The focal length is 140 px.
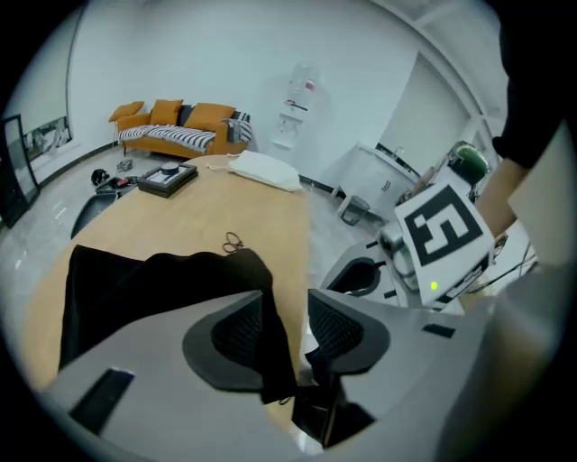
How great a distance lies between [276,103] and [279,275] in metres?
1.834

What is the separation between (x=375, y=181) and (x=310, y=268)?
1217mm

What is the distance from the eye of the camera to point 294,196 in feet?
1.573

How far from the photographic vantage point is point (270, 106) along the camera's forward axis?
4.192ft

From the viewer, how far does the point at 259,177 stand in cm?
45.8

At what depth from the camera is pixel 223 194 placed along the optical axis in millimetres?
354

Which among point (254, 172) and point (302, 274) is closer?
point (302, 274)

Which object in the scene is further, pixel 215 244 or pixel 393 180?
pixel 393 180

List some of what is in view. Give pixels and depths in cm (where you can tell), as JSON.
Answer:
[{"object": "bag", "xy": [153, 290]}, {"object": "orange sofa", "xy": [177, 123], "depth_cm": 119.9}, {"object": "flat dark box", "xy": [167, 180], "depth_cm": 28.2}]

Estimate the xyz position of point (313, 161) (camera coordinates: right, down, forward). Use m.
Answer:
(0.345, -0.879, 1.674)

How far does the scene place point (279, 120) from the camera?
1.147 metres

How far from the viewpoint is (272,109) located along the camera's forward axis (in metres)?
1.300

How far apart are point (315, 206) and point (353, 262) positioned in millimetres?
1386

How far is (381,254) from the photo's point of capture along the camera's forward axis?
0.443ft

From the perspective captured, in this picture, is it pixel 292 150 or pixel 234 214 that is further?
pixel 292 150

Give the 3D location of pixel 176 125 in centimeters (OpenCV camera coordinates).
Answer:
(-142.2, -130.8, 120.3)

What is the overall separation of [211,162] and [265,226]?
1.289 ft

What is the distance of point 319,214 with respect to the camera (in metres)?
1.404
